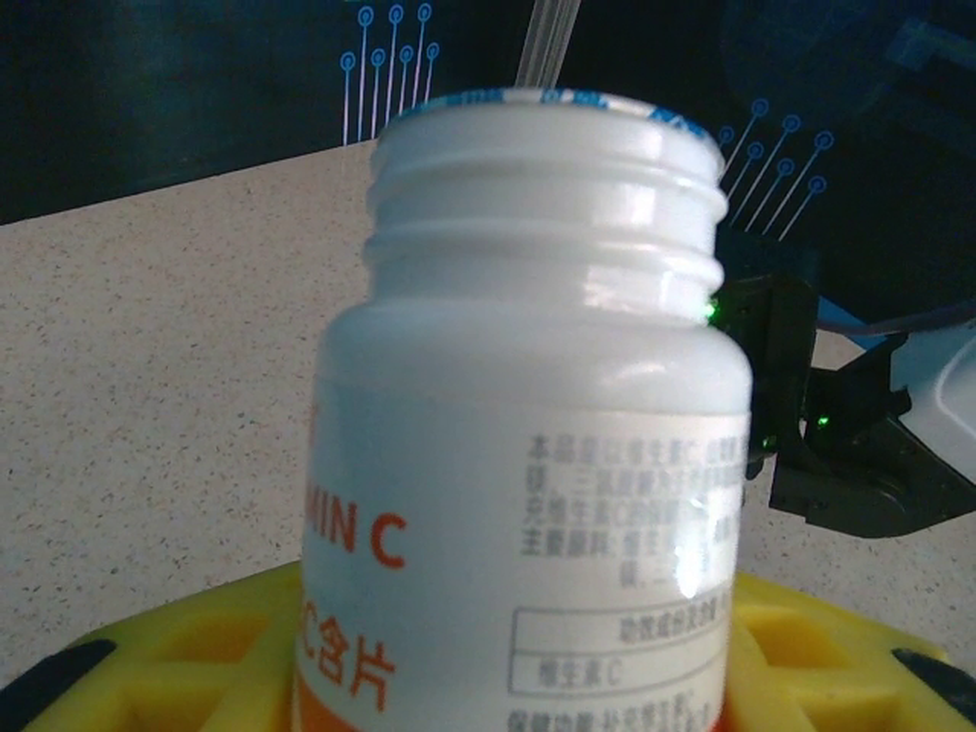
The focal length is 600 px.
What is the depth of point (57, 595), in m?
0.28
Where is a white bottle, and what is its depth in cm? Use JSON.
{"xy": [529, 426], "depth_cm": 4.8}
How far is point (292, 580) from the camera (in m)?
0.08
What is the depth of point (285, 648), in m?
0.06
